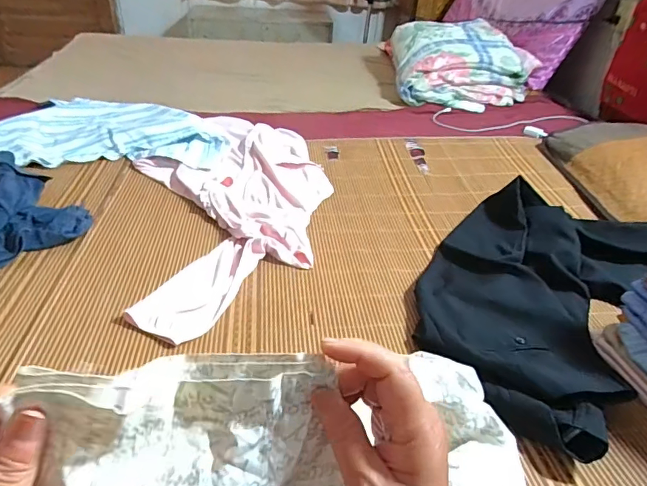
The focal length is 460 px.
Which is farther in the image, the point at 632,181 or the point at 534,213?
the point at 632,181

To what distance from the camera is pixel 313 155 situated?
116.4cm

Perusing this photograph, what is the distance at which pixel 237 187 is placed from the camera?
1.01 meters

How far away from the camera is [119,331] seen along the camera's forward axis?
0.65m

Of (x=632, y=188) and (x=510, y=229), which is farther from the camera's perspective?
(x=632, y=188)

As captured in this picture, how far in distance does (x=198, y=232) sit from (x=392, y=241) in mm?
376

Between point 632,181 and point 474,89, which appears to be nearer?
point 632,181

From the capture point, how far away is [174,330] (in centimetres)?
64.8

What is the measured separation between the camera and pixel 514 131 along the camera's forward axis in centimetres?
138.3

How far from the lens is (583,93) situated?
5.558 ft

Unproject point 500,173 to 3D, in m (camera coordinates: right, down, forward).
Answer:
(0.442, -0.173, 1.152)

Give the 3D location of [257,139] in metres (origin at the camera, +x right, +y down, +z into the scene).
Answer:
(-0.166, -0.259, 1.162)

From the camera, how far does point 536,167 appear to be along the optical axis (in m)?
1.17

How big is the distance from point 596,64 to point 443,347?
1489mm

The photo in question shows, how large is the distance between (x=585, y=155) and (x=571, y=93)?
75.9 cm

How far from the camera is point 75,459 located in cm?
24.1

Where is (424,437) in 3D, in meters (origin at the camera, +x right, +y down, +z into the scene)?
(0.058, 0.111, 0.264)

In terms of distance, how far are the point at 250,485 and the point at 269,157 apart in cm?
91.1

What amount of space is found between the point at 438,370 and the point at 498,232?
47.4 cm

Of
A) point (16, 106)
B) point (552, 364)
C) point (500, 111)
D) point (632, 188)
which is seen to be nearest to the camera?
point (552, 364)

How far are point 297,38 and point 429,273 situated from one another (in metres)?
2.15

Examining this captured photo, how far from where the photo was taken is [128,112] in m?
1.17

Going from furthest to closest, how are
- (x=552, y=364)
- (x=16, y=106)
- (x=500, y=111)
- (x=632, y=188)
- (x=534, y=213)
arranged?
(x=500, y=111), (x=16, y=106), (x=632, y=188), (x=534, y=213), (x=552, y=364)
